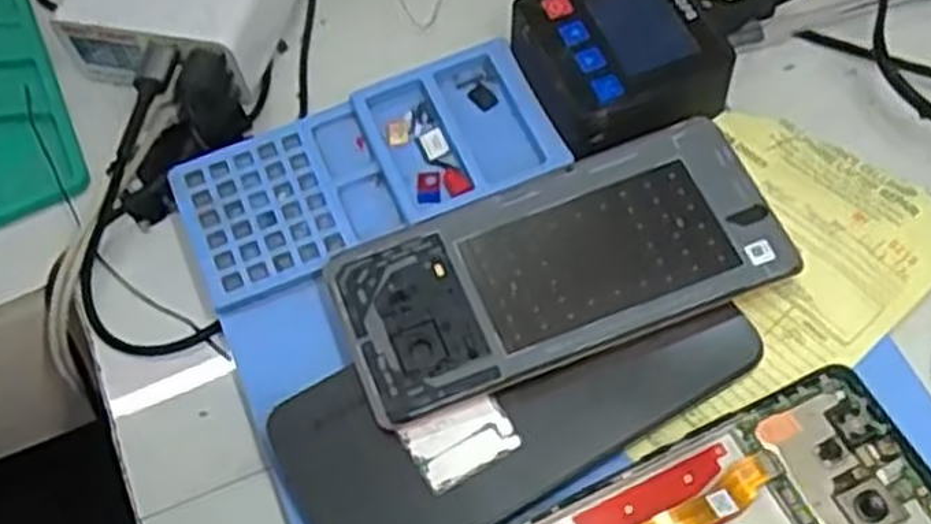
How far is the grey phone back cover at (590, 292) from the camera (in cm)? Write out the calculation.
Edge pixels: (342, 349), (759, 188)
Actual span ~ 16.3 cm
Span in pixels = sqrt((759 - 342)**2 + (349 - 188)**2) = 447 px
Focal length ~ 990 px
Distance = focal length * actual span / span in pixels = 990 * 16.3 / 447 = 36.1 cm
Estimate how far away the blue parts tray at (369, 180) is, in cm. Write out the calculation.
Edge pixels: (186, 249), (537, 101)
Actual span ~ 15.1 cm
Span in pixels = sqrt((537 - 186)**2 + (249 - 101)**2) = 381 px
Distance = focal length * actual span / span in pixels = 990 * 15.1 / 381 = 39.2 cm
